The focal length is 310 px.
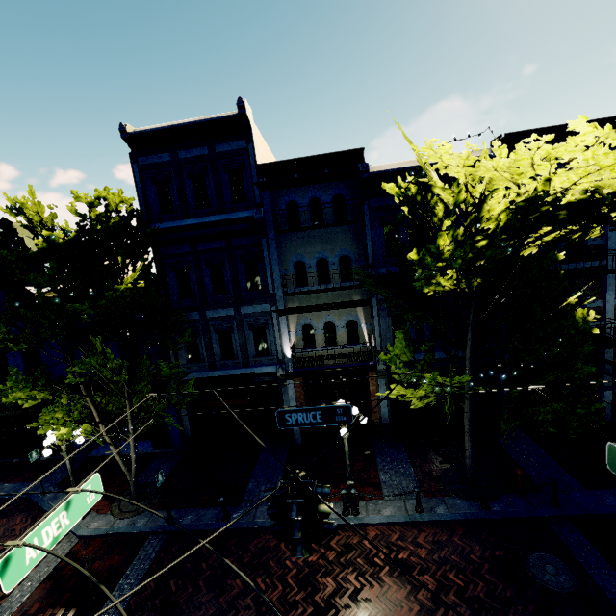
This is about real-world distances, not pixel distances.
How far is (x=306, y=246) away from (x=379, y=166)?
423 centimetres

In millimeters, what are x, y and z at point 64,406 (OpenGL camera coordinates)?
(-7687, -3121, -9742)

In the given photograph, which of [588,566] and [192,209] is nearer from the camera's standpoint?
[588,566]

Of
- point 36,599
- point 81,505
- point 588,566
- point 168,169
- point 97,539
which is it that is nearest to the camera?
point 81,505

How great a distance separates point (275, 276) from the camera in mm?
13312

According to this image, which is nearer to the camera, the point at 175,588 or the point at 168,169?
the point at 175,588

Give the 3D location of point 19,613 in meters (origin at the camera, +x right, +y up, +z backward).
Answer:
(-7.69, -8.15, -8.22)

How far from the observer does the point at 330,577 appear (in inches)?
322

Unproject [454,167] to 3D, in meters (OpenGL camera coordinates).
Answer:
(2.86, 2.73, -6.01)

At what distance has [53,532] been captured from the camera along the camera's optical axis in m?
4.65

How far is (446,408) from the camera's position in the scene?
7.70 m

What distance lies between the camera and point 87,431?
985 centimetres

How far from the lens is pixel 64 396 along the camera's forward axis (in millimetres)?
9812

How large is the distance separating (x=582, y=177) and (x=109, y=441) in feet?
49.4

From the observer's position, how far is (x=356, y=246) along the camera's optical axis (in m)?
13.0

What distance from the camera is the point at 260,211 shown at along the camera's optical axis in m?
12.5

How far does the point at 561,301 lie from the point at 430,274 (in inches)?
163

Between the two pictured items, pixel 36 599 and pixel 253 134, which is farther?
pixel 253 134

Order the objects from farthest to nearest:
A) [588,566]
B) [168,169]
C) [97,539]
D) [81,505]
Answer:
[168,169]
[97,539]
[588,566]
[81,505]

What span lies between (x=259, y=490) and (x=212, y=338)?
6.55 m

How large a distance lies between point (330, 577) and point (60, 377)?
14.2 meters

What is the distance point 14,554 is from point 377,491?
9688mm

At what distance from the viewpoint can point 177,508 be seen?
36.4ft
